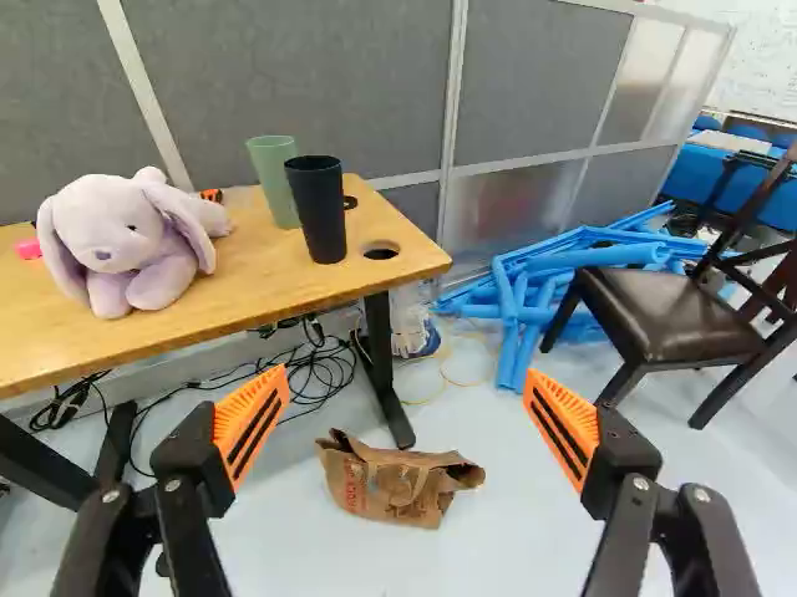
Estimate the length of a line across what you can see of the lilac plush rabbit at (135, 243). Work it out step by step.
True size ~ 18.1 cm
Endpoints: (123, 177), (149, 310)
Size in the image = sqrt((149 - 123)**2 + (310 - 177)**2) = 136 px
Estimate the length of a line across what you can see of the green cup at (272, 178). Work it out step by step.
True size ~ 17.1 cm
Endpoints: (270, 135), (275, 223)
Size in the image = sqrt((275 - 270)**2 + (223 - 135)**2) = 88 px
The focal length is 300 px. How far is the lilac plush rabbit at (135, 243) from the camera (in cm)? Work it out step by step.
Distance = focal length * true size / size in the image = 300 * 18.1 / 136 = 39.9 cm
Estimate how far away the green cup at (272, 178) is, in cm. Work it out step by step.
Distance = focal length * true size / size in the image = 300 * 17.1 / 88 = 58.3 cm
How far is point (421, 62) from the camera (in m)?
0.929
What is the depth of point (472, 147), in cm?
117.5
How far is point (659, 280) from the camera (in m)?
0.994
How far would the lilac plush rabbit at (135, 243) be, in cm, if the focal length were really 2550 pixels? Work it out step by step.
Distance = focal length * true size / size in the image = 2550 * 18.1 / 136 = 339.4 cm
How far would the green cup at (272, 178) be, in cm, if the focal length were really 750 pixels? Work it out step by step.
Distance = focal length * true size / size in the image = 750 * 17.1 / 88 = 145.7 cm
